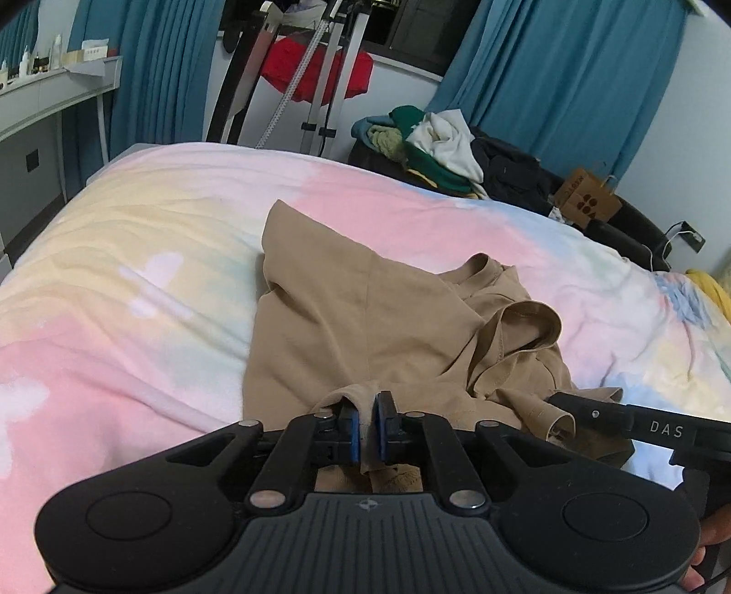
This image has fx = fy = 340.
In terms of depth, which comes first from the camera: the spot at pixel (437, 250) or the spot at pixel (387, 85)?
The spot at pixel (437, 250).
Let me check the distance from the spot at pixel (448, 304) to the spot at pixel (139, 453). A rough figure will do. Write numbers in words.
Twenty centimetres.
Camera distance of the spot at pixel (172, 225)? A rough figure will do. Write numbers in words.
Twenty-five centimetres.
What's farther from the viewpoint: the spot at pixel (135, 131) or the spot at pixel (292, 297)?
The spot at pixel (135, 131).
